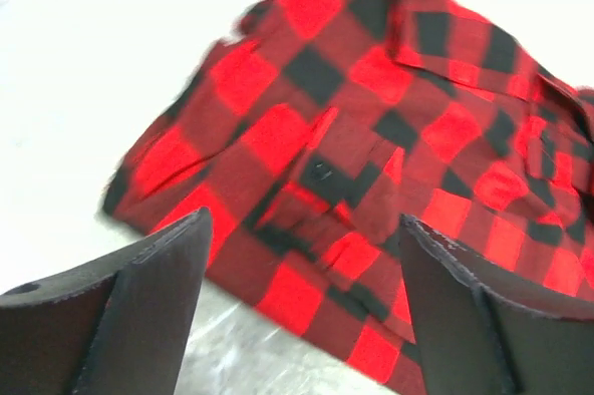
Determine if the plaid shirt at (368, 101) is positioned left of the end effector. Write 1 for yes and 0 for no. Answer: 0
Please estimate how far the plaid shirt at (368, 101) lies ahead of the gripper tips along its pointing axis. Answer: Roughly 148 mm.
